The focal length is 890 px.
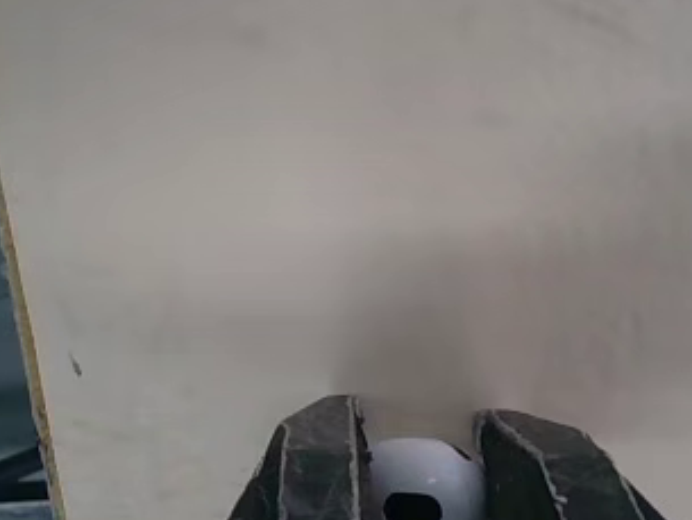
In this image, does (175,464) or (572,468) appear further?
(175,464)

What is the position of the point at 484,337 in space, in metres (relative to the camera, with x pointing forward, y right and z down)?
(0.100, 0.016, 0.009)

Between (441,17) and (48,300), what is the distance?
0.05m

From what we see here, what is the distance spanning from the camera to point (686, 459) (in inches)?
4.00

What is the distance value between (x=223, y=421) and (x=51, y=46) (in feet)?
0.15

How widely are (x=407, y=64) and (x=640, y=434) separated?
1.96 inches

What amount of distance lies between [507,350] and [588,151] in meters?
0.02

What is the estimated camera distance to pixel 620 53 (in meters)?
0.09

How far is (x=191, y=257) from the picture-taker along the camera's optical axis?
0.10 metres

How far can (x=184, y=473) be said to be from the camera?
0.10 meters

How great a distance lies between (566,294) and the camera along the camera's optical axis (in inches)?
3.88

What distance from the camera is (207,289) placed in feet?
0.33

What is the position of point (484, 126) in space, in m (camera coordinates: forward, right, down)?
(0.096, 0.015, -0.014)

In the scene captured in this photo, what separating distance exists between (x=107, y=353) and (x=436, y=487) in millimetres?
41

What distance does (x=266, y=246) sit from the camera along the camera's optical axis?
10.0cm

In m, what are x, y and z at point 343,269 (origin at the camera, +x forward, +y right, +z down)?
(0.099, 0.000, 0.001)

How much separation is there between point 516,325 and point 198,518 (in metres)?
0.04

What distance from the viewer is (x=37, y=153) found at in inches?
3.79

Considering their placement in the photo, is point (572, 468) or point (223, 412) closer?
point (572, 468)

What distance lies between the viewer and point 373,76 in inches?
3.78
